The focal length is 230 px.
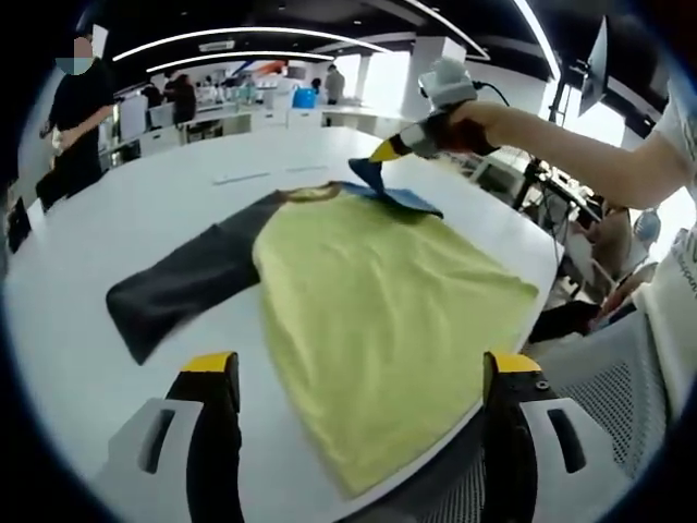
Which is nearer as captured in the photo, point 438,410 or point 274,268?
point 438,410

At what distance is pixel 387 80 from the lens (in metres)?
4.074

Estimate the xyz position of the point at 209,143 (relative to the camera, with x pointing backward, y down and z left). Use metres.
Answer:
(-0.717, -0.473, 0.612)

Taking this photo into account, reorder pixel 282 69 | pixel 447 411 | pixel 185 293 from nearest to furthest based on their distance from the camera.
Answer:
pixel 447 411 → pixel 185 293 → pixel 282 69

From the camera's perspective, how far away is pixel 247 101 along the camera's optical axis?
160.44 inches

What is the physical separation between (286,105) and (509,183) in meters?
2.615

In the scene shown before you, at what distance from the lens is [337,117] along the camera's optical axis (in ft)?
8.784

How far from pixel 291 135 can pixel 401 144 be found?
0.739 m

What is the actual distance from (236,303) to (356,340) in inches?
5.17

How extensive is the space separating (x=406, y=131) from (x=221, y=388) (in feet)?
1.041

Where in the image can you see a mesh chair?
(610, 398)

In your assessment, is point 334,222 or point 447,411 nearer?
point 447,411

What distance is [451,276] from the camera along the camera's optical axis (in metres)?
0.304

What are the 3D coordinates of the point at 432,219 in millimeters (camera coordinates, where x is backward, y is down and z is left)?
(-401, -71, -135)

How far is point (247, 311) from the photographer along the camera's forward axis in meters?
0.216

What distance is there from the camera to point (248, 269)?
254 mm

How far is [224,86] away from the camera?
3.682 m

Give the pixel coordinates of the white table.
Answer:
[131,218]

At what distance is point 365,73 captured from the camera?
4.339 metres

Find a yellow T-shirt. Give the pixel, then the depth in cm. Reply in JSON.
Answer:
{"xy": [381, 305], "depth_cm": 24.7}
